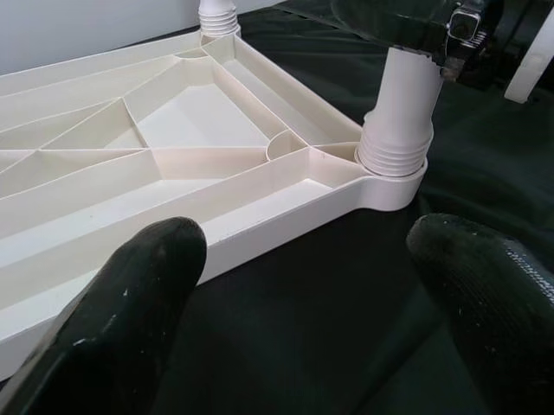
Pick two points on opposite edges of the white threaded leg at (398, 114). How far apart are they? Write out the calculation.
Actual size ≈ 3.5 cm
Edges: (375, 109), (431, 122)
Size in the image = √((431 - 375)² + (122 - 109)²) = 57 px
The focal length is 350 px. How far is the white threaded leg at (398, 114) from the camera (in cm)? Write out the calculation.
Depth = focal length · actual size / size in the image = 350 · 3.5 / 57 = 21.5 cm
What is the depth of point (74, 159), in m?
0.256
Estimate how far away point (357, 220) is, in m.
0.241
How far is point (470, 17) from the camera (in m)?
0.139
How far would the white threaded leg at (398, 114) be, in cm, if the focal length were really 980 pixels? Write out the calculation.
Depth = focal length · actual size / size in the image = 980 · 3.5 / 57 = 60.2 cm
